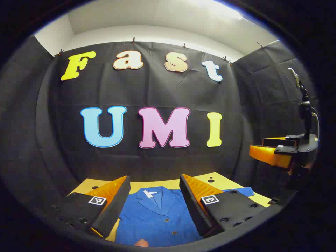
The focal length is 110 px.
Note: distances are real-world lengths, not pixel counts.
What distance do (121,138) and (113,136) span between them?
6.5 centimetres

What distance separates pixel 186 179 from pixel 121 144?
0.677 metres

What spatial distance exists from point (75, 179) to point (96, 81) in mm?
959

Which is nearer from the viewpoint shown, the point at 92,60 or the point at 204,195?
the point at 204,195

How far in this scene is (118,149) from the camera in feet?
2.310

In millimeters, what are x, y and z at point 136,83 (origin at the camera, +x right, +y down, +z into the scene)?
(-215, -351, 724)

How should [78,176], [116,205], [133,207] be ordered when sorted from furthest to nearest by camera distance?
[78,176] > [133,207] > [116,205]

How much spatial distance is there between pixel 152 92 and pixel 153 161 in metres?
0.556

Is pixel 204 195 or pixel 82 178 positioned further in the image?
pixel 82 178

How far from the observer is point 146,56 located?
2.425ft

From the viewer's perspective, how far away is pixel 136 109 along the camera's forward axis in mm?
727

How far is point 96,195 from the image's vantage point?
0.071 m

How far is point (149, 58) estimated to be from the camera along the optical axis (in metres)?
0.752

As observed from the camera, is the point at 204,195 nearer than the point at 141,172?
Yes

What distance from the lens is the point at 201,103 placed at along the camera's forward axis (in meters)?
0.829

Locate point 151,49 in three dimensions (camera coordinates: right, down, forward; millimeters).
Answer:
(-122, -786, 776)

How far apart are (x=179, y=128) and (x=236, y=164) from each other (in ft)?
2.417

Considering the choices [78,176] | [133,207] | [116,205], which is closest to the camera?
[116,205]

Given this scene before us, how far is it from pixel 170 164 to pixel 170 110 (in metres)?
0.443

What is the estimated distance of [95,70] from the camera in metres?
0.652

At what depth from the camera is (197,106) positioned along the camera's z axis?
0.821 metres

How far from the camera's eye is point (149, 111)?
29.46 inches

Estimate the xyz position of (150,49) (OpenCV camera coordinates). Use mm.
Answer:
(-126, -771, 765)
